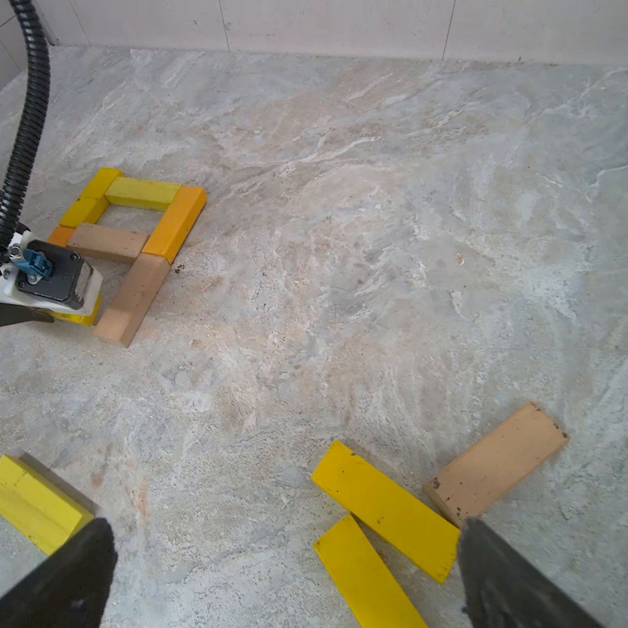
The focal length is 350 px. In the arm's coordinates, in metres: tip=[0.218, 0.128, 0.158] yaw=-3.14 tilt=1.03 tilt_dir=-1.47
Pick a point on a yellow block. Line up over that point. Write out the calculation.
Yellow block: pixel (387, 508)
Going straight down, the gripper lands at: (315, 553)
Gap right in the image ~ 0.046 m
Gap up in the image ~ 0.023 m
Image right, in the arm's axes = (cos(yaw), sin(yaw)) = (cos(-3.14), sin(-3.14)) = (-1.000, -0.002)
Image up, in the arm's axes = (-sin(yaw), cos(yaw)) = (0.002, -1.000)
Move = gap right * image right + gap up * image up = 0.046 * (-1.000, -0.002) + 0.023 * (0.002, -1.000) = (-0.046, -0.023) m
Target = tip + move = (0.218, 0.128) + (-0.046, -0.023) = (0.172, 0.105) m
Distance to move = sqrt((-0.046)**2 + (-0.023)**2) = 0.051 m
Already lined up (within 0.02 m)? 0.051 >= 0.02, so no
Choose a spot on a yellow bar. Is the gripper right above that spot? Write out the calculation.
Yellow bar: pixel (380, 605)
Going straight down, the gripper lands at: (315, 553)
Gap right in the image ~ 0.036 m
Gap up in the image ~ -0.023 m
Image right, in the arm's axes = (cos(yaw), sin(yaw)) = (cos(-3.14), sin(-3.14)) = (-1.000, -0.002)
Image up, in the arm's axes = (-sin(yaw), cos(yaw)) = (0.002, -1.000)
Move = gap right * image right + gap up * image up = 0.036 * (-1.000, -0.002) + (-0.023) * (0.002, -1.000) = (-0.036, 0.023) m
Target = tip + move = (0.218, 0.128) + (-0.036, 0.023) = (0.182, 0.151) m
Distance to move = sqrt((-0.036)**2 + 0.023**2) = 0.043 m
Lined up (within 0.02 m)? 0.043 >= 0.02, so no
